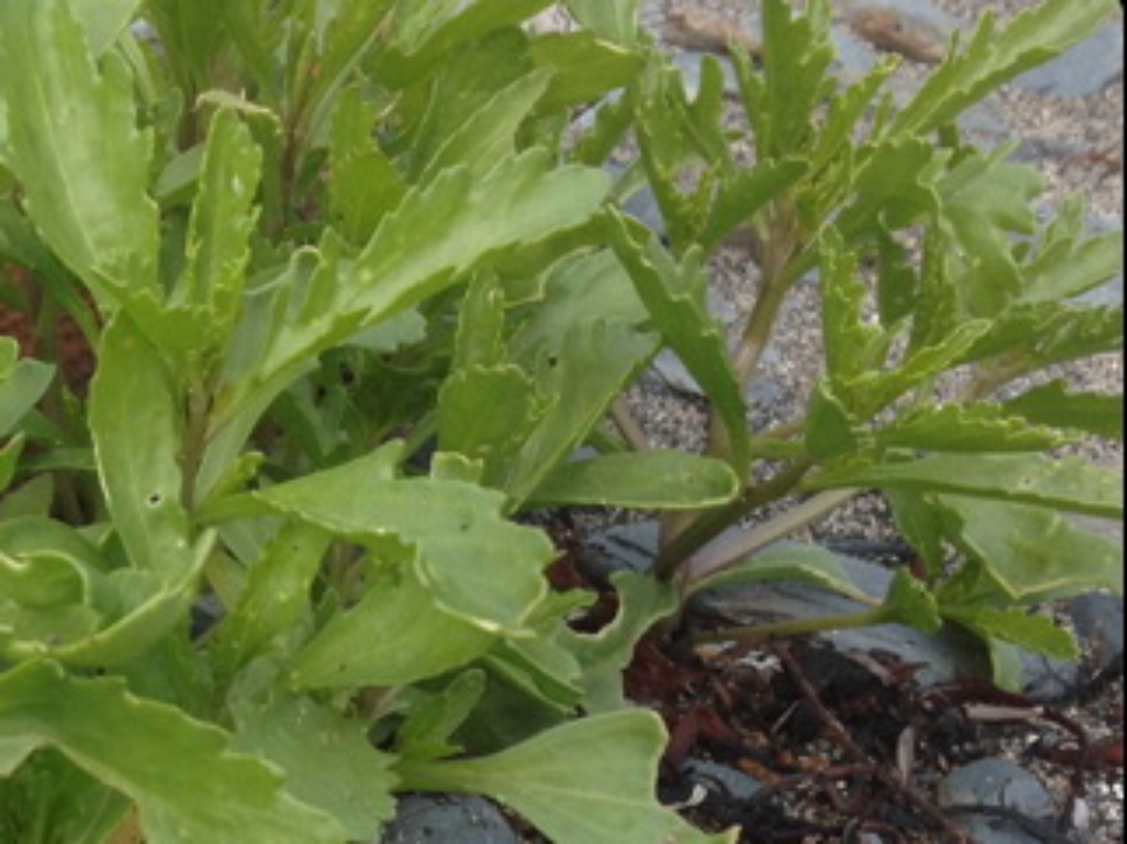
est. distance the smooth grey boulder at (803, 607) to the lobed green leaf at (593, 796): 6.4 inches
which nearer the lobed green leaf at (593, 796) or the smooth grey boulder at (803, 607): the lobed green leaf
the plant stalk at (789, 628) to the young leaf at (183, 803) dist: 9.1 inches
